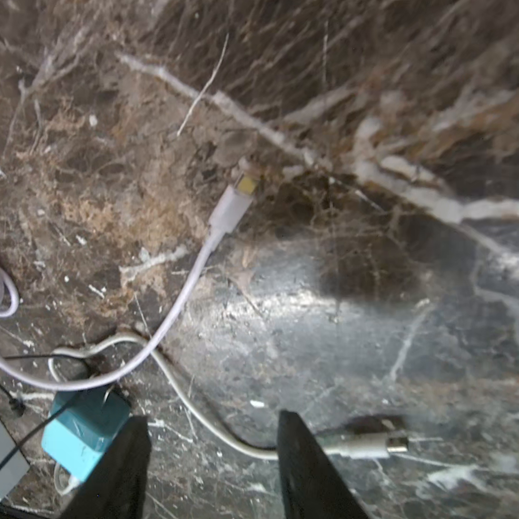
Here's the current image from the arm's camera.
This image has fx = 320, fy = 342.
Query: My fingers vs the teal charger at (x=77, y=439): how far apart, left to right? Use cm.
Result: Laterally, the teal charger at (x=77, y=439) lies away from the gripper tips by 7.8 cm to the left.
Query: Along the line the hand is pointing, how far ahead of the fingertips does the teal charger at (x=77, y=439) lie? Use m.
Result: Along the tool axis, the teal charger at (x=77, y=439) sits beyond the tool tip by 0.054 m.
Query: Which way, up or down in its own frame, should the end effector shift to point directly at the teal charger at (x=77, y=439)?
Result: For pointing at the teal charger at (x=77, y=439), the required vertical shift in the tool frame is down.
